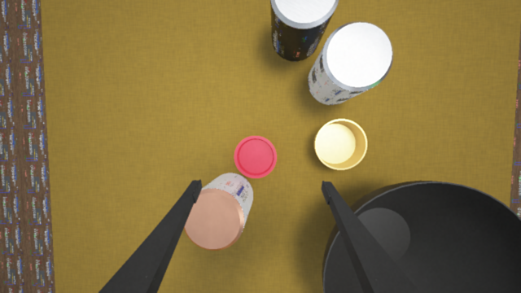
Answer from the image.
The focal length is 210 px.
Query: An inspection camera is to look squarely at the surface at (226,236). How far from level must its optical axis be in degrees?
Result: 90
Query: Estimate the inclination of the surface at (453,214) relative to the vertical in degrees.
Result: 32
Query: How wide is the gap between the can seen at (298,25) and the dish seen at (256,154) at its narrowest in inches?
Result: 4.9
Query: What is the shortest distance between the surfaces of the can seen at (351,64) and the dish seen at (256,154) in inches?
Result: 3.8
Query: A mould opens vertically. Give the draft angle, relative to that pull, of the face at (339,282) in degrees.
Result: 33
